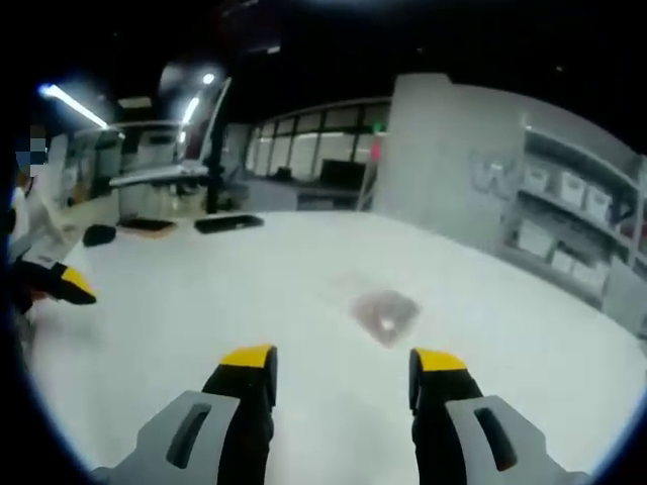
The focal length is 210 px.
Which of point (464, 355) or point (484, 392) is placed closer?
point (484, 392)

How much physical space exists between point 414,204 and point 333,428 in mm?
2711

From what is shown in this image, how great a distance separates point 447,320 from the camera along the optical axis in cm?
26.5

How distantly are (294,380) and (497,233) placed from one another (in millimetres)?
2543

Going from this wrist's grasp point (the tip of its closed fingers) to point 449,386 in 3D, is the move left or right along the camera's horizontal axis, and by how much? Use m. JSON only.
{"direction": "right", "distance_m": 0.031}

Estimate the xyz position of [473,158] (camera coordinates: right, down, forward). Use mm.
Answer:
(1641, -1108, 2029)

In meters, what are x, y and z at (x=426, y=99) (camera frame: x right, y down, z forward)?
(1.206, -2.045, 2.198)

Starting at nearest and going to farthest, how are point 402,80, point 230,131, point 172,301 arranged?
point 172,301 → point 402,80 → point 230,131

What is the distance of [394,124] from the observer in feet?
8.24

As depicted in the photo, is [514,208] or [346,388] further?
[514,208]

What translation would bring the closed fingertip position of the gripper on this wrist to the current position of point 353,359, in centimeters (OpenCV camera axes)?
(0.4, 4.7, 5.5)

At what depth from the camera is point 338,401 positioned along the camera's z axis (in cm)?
13.5

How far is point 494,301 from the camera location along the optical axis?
0.34m

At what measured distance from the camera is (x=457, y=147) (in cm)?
212.0

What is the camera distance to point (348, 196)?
8.544 ft

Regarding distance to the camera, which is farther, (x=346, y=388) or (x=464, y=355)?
(x=464, y=355)

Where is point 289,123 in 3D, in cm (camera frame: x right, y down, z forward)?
(-104.1, -277.6, 404.4)

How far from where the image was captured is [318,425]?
0.11 meters

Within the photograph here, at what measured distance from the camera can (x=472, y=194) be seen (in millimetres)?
2093

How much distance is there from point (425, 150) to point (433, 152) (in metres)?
0.11

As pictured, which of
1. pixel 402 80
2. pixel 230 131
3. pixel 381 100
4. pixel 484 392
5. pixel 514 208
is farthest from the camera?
pixel 230 131

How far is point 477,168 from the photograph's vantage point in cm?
201.6

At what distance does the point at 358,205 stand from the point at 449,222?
3.891 ft

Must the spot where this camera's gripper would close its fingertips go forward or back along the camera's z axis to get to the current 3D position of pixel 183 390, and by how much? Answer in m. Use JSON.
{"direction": "back", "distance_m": 0.025}

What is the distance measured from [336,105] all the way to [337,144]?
0.84m

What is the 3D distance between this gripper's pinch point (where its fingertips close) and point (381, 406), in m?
0.07

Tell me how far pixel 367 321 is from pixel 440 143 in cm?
274.6
